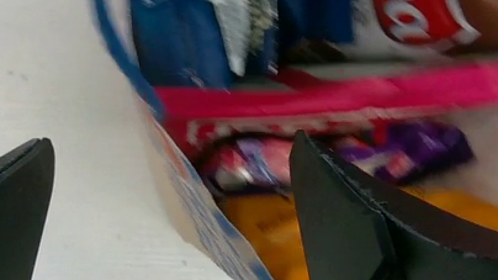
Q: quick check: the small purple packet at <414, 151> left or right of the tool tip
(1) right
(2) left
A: 1
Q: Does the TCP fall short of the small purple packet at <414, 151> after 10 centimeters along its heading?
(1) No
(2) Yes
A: 1
